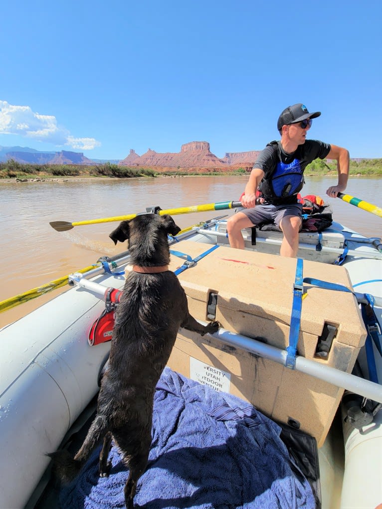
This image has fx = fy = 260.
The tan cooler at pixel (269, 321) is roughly 3 feet across.
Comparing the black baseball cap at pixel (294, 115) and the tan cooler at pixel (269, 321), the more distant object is the black baseball cap.
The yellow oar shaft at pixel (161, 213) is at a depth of 6 feet.
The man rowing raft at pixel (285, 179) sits 6 feet from the camera.
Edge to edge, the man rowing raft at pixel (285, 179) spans 2 feet.
